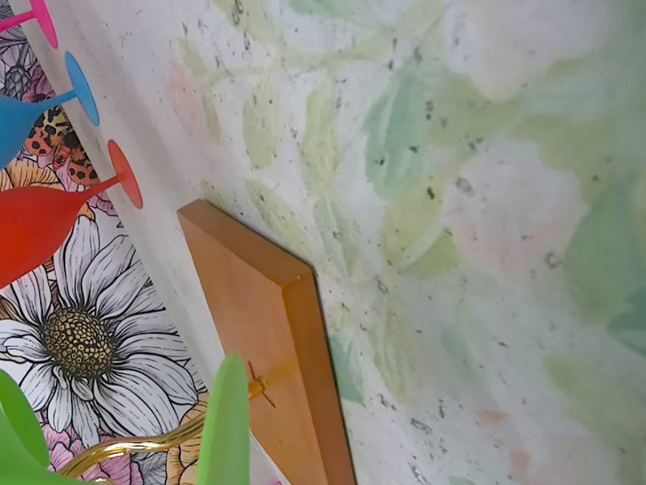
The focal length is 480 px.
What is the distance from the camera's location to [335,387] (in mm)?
267

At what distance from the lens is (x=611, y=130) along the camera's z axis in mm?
111

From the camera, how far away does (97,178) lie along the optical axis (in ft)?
2.183

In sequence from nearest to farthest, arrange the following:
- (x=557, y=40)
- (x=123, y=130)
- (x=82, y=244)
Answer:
1. (x=557, y=40)
2. (x=123, y=130)
3. (x=82, y=244)

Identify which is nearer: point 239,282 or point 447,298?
point 447,298

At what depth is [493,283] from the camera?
15.2 centimetres

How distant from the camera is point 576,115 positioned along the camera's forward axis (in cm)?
11.4

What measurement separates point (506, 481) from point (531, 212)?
0.103m

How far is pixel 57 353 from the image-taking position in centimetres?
59.4

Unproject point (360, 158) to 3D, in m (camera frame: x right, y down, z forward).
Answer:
(0.010, -0.026, 0.173)

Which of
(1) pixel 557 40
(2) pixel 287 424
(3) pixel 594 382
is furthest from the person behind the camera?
(2) pixel 287 424

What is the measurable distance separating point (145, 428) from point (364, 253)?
553 mm

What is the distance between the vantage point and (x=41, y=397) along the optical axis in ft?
1.884

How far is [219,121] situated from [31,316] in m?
0.511

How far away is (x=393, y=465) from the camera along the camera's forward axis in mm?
260

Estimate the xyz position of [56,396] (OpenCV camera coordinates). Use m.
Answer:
(-0.360, 0.196, 0.583)

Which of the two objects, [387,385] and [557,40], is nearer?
[557,40]

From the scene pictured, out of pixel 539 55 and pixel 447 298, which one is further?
pixel 447 298

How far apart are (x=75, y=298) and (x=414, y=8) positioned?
623 millimetres

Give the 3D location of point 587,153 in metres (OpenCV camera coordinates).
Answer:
(0.051, -0.017, 0.116)

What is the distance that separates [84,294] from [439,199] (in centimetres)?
60.2

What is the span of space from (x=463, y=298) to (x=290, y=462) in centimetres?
23.0

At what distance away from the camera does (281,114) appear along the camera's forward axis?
19.8cm
